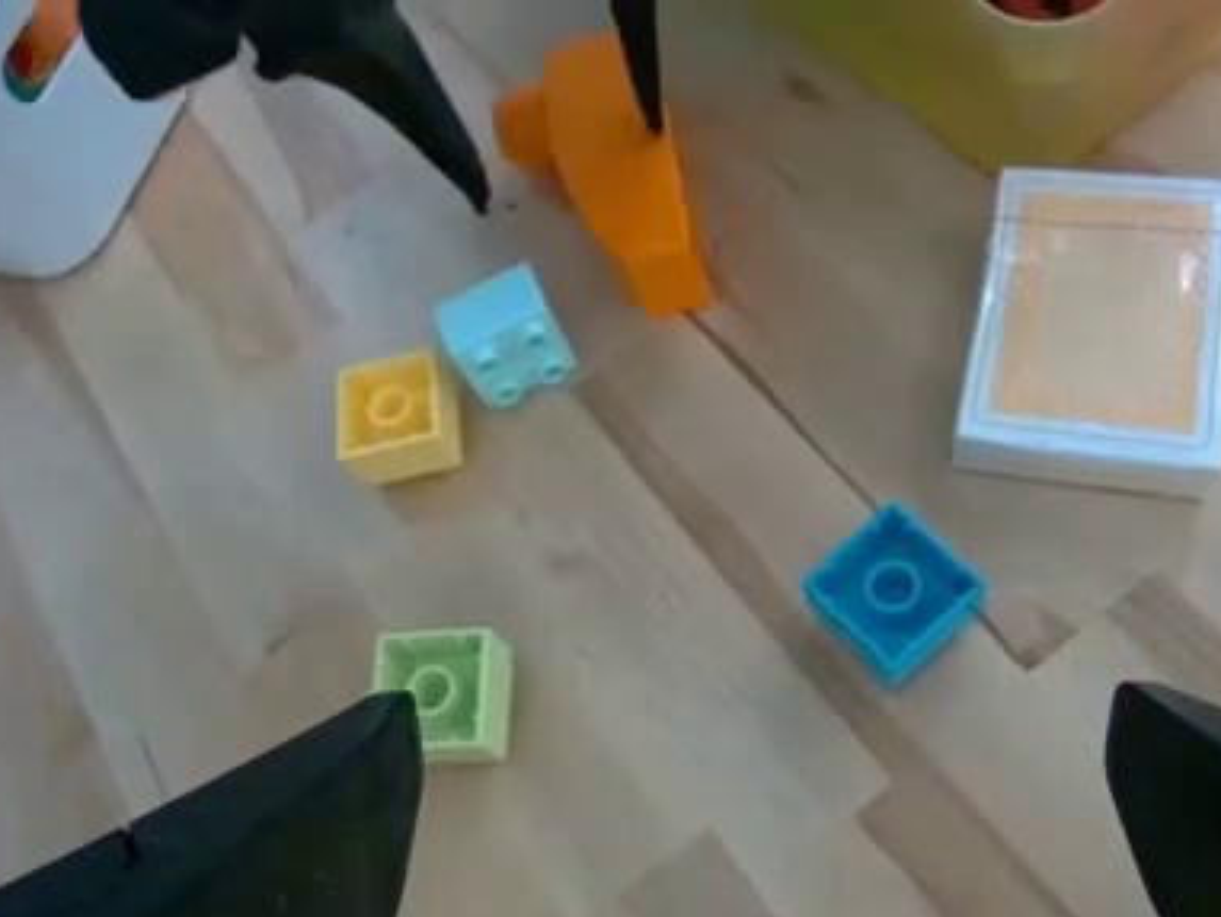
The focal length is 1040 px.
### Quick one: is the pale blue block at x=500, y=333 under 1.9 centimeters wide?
no

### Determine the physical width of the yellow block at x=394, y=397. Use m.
0.036 meters

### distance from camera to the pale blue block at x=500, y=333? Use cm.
30.0 centimeters

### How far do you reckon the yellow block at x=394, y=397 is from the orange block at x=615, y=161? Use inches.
3.9 inches

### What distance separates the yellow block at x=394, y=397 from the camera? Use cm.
31.3 centimeters

